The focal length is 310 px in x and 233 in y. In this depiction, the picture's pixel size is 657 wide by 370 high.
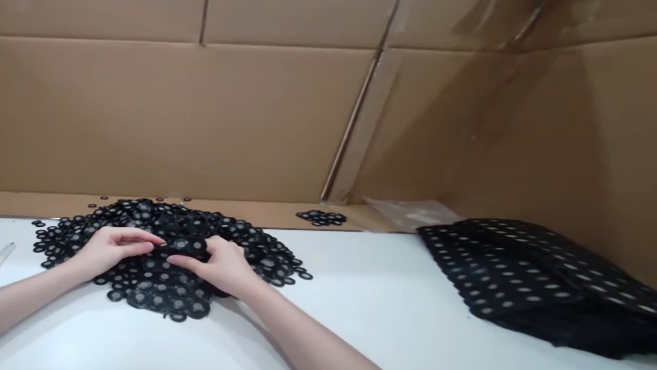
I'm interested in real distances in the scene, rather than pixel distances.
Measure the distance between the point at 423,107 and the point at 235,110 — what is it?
38.8cm

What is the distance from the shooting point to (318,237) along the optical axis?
0.659m

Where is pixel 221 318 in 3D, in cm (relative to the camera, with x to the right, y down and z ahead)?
(-10.2, 20.0, 34.3)

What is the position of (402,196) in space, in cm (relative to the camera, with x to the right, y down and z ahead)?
(15.8, 4.0, 97.7)

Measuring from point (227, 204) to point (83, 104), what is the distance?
0.448 metres

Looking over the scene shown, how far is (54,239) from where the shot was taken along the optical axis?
36.1 cm

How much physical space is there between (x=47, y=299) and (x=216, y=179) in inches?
20.83

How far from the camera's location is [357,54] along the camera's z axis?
0.759 metres

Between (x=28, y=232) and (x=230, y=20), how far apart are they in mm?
647

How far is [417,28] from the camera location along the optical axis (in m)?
0.775

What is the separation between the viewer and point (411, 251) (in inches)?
27.13

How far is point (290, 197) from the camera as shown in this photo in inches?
33.28

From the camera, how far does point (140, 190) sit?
25.52 inches

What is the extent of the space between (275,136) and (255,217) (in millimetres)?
248

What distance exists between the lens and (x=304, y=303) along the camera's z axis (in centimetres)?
43.9

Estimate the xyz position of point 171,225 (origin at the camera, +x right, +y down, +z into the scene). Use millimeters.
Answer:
(-212, 82, 445)

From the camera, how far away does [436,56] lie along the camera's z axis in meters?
0.814

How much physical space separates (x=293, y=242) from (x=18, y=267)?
0.462 m
